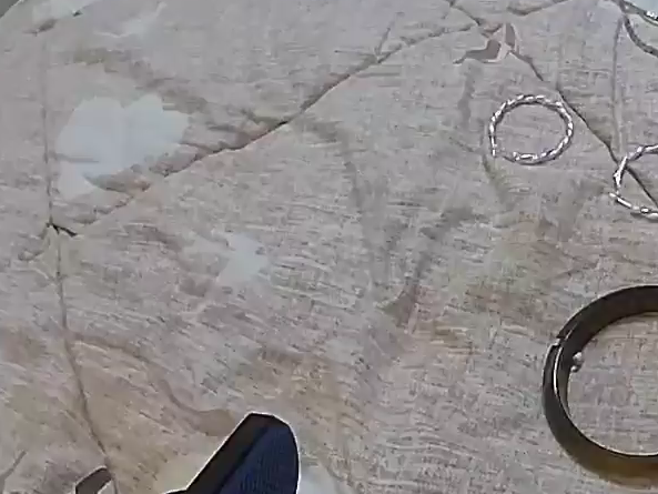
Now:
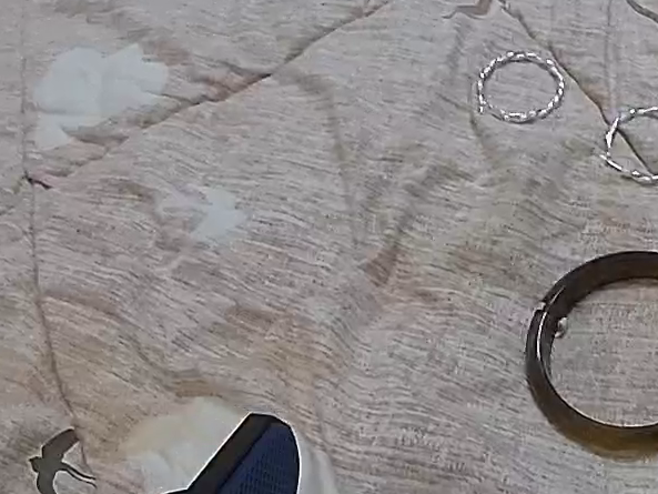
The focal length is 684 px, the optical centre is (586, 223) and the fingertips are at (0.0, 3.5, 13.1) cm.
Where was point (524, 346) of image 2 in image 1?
[541, 381]
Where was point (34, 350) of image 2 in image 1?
[65, 392]
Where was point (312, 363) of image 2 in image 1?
[338, 402]
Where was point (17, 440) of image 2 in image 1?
[50, 479]
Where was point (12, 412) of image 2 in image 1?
[45, 452]
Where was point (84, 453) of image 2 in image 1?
[117, 491]
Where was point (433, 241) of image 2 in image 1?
[451, 282]
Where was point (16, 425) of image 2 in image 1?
[49, 465]
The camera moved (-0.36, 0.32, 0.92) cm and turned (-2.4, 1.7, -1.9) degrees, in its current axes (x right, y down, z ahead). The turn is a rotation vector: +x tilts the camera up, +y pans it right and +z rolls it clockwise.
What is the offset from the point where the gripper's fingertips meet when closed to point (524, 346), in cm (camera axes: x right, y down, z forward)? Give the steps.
In image 1: (541, 381)
Lens distortion: small
Corrected for the turn = (541, 381) rotated by (2.4, -1.7, 1.9) degrees = (516, 350)
Parallax in x = 516 - 524 = -8 px, too small to triangulate
Depth ~ 23.5 cm
Right of the camera = (x - centre x) * depth / focal length = (524 - 586) * 23.5 / 684 = -2.1 cm
Down from the camera = (y - centre y) * depth / focal length = (346 - 223) * 23.5 / 684 = 4.2 cm
Offset = (right, down, depth) - fingertips = (-2.1, 4.2, 23.5) - (0.0, 3.5, 13.1) = (-2.1, 0.7, 10.4) cm
If I closed now, would that point be between the fingertips? no
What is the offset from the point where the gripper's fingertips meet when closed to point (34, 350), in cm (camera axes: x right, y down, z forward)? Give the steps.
In image 1: (65, 392)
Lens distortion: too large to triangulate
Depth ~ 21.3 cm
Right of the camera ~ -23.1 cm
Down from the camera ~ 5.3 cm
Offset = (right, down, depth) - fingertips = (-23.1, 5.3, 21.3) - (0.0, 3.5, 13.1) = (-23.1, 1.8, 8.2) cm
If I closed now, would that point be between the fingertips? no
